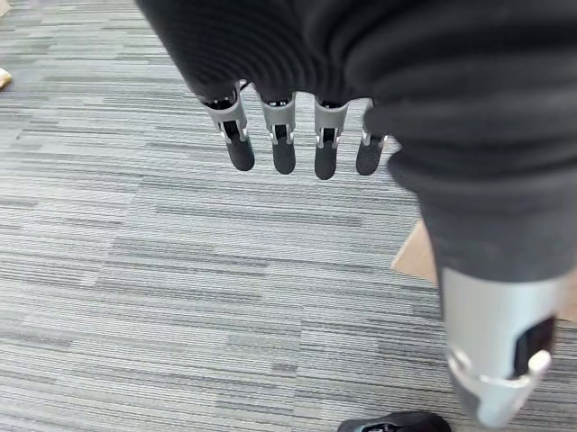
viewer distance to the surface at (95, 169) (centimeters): 64
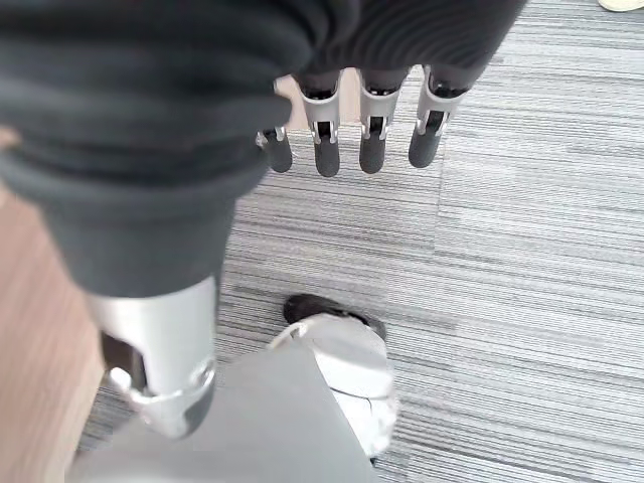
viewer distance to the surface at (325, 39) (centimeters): 7
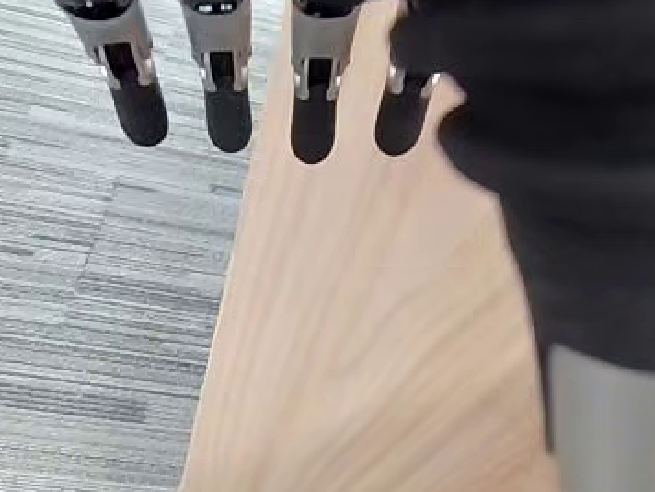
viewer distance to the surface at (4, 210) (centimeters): 61
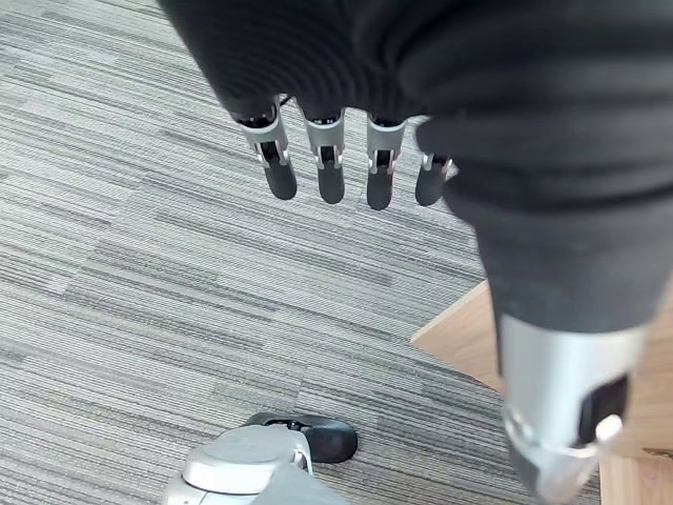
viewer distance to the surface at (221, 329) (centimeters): 51
